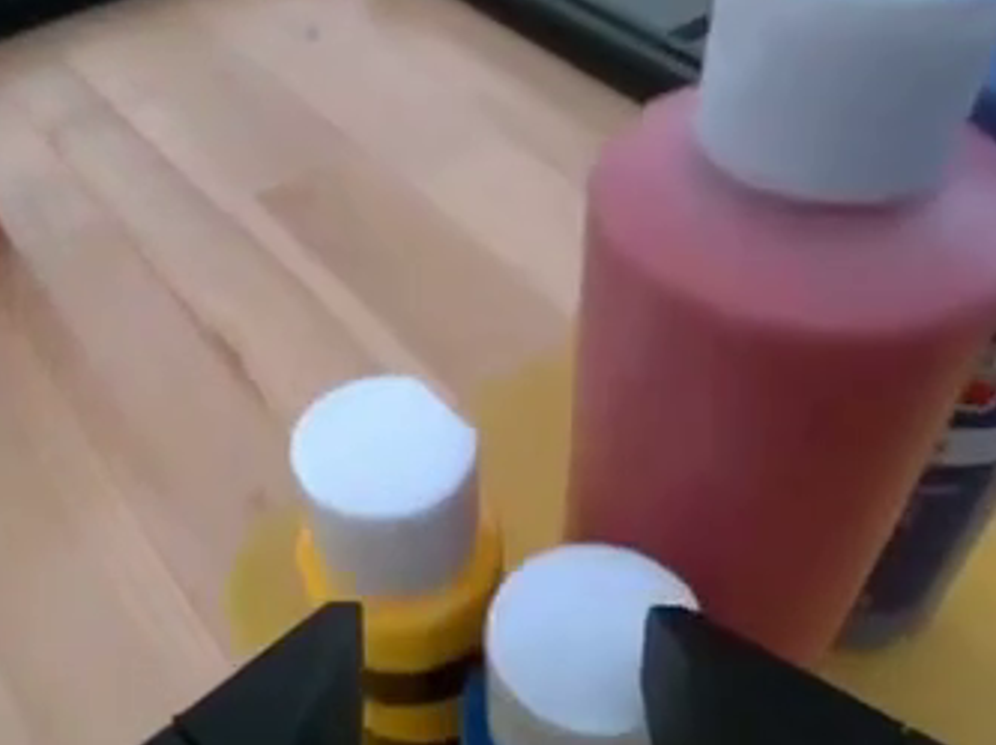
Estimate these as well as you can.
<question>The red bottle located at (809, 216): nearer than 4 cm to the end effector's fingertips?
a: No b: Yes</question>
<answer>a</answer>
<question>Is the small yellow bottle located at (399, 546) leftwards compared to the claw?
a: No b: Yes</question>
<answer>b</answer>
<question>In this wrist-cam shot, is the white cap located at (856, 34) on the left or the right side of the fingers?
a: right b: left</question>
<answer>a</answer>
<question>how far forward must the claw go to be level with the small yellow bottle located at (399, 546)
a: 1.0 cm b: 1.6 cm c: 4.5 cm d: 2.7 cm</question>
<answer>d</answer>
<question>Please tell me if, in the camera image, the end effector must shift up or down to be aimed at the white cap located at (856, 34).
a: up b: down</question>
<answer>a</answer>
